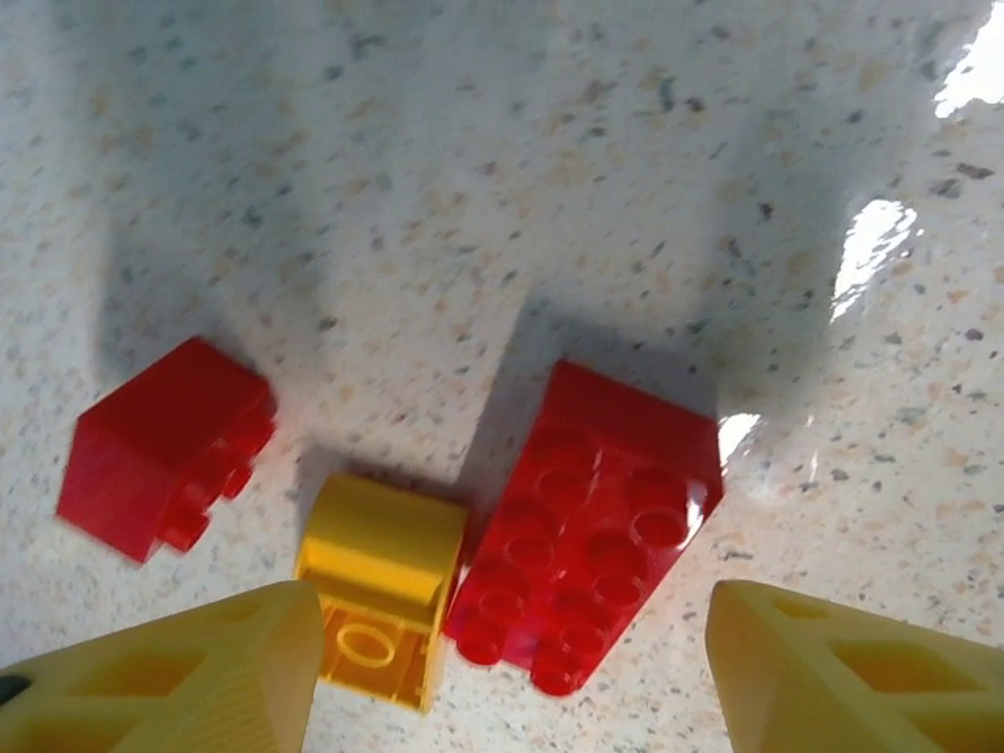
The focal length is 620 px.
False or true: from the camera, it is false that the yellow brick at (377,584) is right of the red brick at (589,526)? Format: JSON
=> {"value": "true"}
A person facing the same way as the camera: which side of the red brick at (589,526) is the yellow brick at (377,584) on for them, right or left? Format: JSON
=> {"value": "left"}
